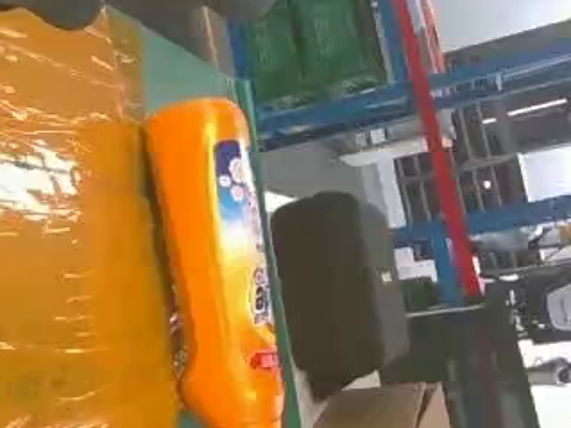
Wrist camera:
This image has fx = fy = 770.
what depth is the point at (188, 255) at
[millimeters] 538 mm
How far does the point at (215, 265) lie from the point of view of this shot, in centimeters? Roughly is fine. 53 cm
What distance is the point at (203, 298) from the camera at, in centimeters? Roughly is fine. 53 cm
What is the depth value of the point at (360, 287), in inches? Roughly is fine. 35 in
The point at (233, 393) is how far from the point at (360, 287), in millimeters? 381 mm
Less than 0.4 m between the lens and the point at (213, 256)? no
